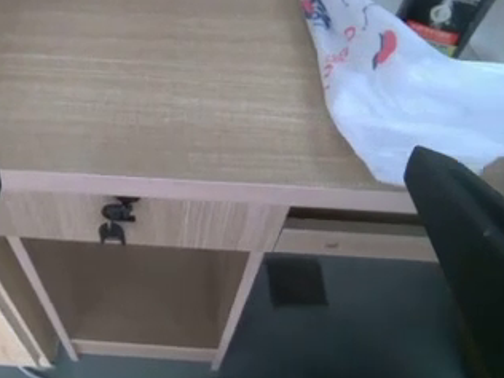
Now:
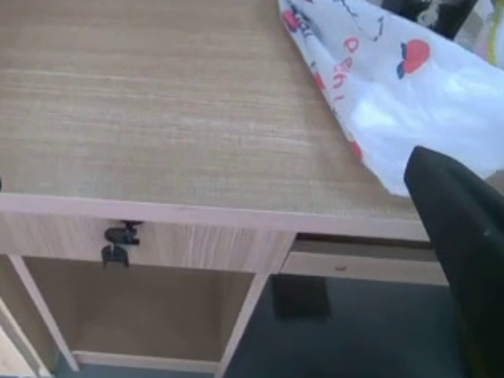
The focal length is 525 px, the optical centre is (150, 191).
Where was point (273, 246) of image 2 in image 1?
[266, 222]
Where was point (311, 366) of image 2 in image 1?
[308, 354]
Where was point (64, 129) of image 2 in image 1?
[62, 109]
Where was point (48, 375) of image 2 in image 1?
[48, 365]
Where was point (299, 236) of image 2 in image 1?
[291, 211]
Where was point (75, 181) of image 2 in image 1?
[73, 157]
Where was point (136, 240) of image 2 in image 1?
[132, 216]
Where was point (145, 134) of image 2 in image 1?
[141, 113]
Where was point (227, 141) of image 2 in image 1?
[220, 119]
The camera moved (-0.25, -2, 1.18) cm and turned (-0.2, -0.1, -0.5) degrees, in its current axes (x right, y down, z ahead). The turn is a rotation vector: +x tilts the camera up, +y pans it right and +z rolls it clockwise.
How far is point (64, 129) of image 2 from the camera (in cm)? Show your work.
In image 1: (62, 109)
Lens distortion: small
Without the rotation = (62, 109) rotated by (0.2, 0.1, 0.5) degrees = (64, 106)
Disparity in y = 106 - 129 = -23 px
Pixels from centre = 106 - 191 = -85 px
Depth = (focal length * move down - pixels from centre * move ahead) / disparity = (525 * (-2) - (-85) * 1.18) / (-23) = (-1050 - (-100.3)) / (-23) = -949.7 / (-23) = 41.3 cm
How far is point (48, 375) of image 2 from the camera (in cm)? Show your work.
In image 1: (48, 365)
Lens distortion: small
Without the rotation = (48, 365) rotated by (0.2, 0.1, 0.5) degrees = (48, 362)
Disparity in y = 362 - 375 = -13 px
Pixels from centre = 362 - 191 = 171 px
Depth = (focal length * move down - pixels from centre * move ahead) / disparity = (525 * (-2) - 171 * 1.18) / (-13) = (-1050 - 201.78) / (-13) = -1251.78 / (-13) = 96.3 cm
